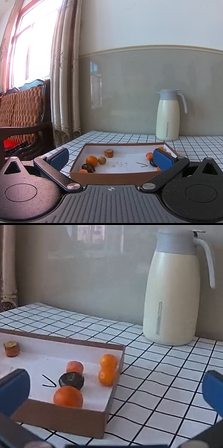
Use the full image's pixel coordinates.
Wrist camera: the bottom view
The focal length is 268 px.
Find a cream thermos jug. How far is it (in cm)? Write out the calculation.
Location: (172, 288)
Edge pixels: (173, 346), (188, 228)
Span in pixels = √((188 − 173)² + (346 − 228)²) = 119 px
True span ≈ 27.8 cm
Depth = focal length × true span / span in pixels = 268 × 27.8 / 119 = 62.6 cm
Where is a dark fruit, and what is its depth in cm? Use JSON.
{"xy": [71, 380], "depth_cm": 41.4}
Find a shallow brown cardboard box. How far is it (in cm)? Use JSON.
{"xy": [66, 417], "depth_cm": 31.8}
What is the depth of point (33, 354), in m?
0.53
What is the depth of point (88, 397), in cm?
41.0
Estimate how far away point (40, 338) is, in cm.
53.0
